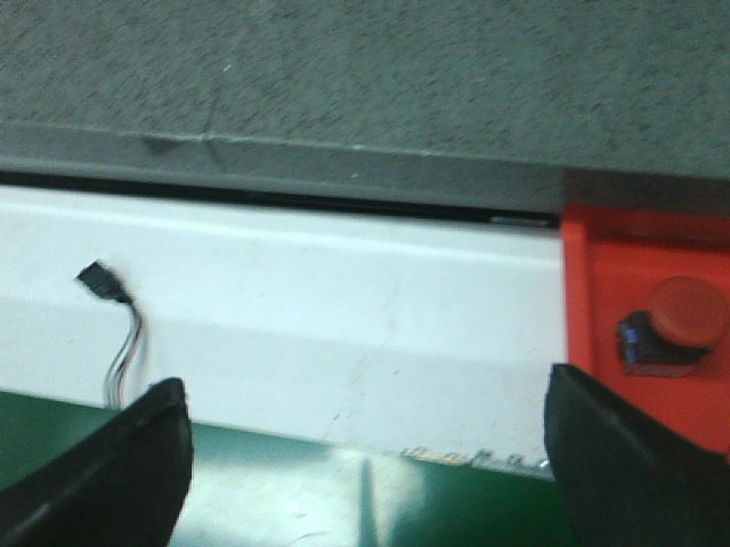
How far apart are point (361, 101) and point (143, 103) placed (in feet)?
0.458

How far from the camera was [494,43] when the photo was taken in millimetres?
353

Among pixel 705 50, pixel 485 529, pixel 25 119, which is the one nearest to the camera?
pixel 485 529

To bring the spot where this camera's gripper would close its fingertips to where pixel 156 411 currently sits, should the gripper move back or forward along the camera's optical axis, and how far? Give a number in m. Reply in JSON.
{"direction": "back", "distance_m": 0.021}

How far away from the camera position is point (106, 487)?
0.080 meters

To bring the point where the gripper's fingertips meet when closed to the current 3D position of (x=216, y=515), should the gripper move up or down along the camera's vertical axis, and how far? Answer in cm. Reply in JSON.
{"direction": "down", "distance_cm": 8.9}

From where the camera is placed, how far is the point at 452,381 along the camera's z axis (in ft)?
1.156

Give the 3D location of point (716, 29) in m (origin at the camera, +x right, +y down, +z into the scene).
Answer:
(0.214, -0.139, 0.340)

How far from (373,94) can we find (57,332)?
0.271 meters

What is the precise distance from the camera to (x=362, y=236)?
16.11 inches

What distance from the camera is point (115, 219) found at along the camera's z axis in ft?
1.435

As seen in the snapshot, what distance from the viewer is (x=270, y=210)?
0.428m

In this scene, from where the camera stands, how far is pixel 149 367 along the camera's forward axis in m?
0.375

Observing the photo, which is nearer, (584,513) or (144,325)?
(584,513)

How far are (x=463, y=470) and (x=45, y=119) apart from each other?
0.328 m

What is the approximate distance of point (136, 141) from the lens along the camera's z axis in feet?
1.168

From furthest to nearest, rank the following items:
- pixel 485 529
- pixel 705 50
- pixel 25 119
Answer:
pixel 25 119, pixel 705 50, pixel 485 529

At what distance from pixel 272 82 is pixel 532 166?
169mm

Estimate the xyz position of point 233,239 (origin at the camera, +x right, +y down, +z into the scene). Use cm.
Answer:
(-9.5, -1.5, 41.8)

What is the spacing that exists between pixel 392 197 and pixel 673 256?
0.622 feet

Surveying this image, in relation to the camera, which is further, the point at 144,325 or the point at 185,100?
the point at 144,325

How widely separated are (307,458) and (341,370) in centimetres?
9.4

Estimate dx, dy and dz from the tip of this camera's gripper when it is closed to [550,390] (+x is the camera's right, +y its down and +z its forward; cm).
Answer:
(3.4, -0.6, -0.6)

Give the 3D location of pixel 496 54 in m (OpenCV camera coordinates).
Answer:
(0.084, -0.127, 0.349)

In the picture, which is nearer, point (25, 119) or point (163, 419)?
point (163, 419)

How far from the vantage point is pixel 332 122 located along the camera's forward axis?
0.338 m

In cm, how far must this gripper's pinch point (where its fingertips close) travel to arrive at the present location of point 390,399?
24.0
